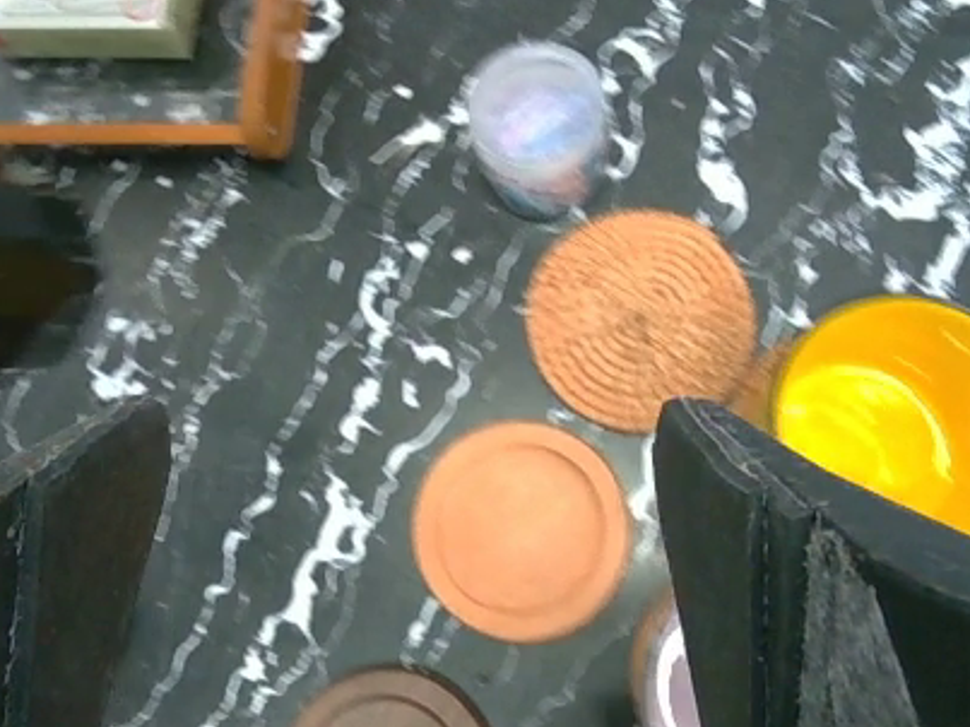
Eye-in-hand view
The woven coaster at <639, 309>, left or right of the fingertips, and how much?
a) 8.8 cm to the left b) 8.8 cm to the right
b)
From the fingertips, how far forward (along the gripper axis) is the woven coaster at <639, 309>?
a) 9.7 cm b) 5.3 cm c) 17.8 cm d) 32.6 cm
c)
